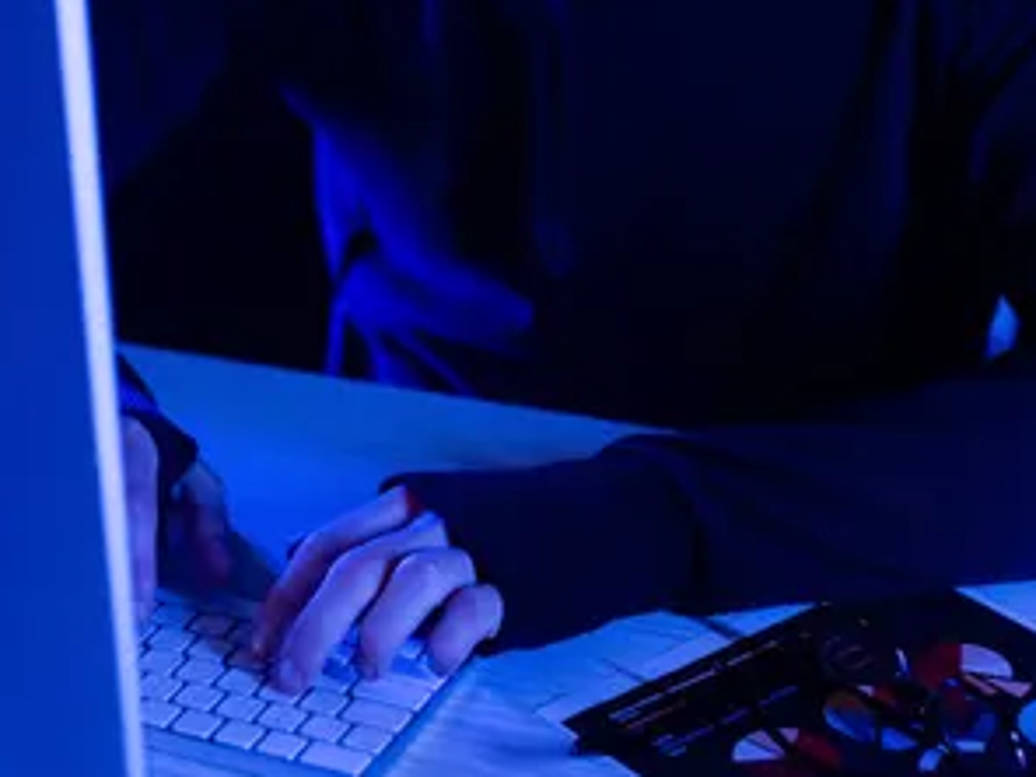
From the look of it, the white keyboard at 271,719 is 1.58 metres from the camera.
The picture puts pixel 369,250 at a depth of 2.25 metres.
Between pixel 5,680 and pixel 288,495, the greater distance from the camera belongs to pixel 288,495.
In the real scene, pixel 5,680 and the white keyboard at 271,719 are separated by 0.37 metres, point to point.
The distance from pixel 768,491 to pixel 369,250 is 0.59 metres.
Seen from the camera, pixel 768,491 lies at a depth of 1.71 metres.
